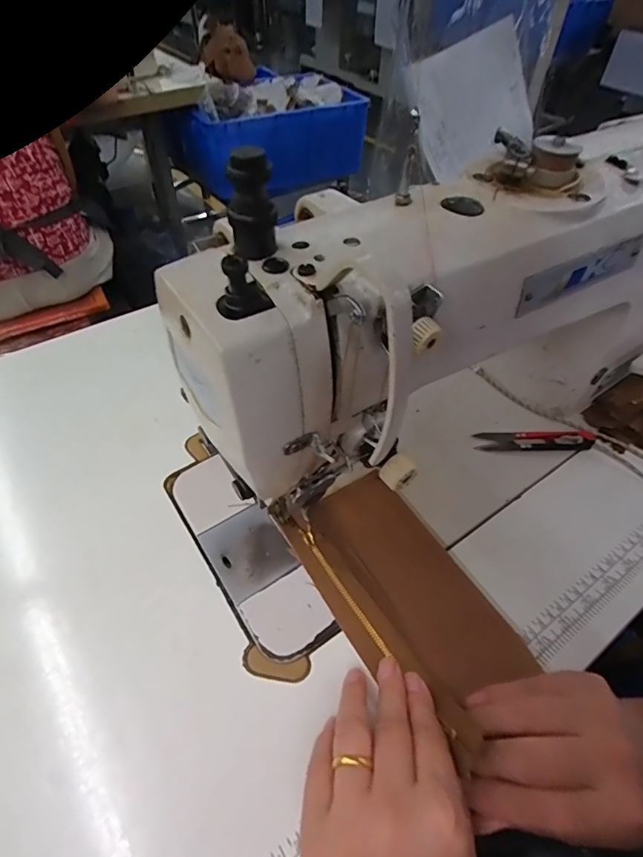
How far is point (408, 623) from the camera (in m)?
0.314
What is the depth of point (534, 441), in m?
0.413
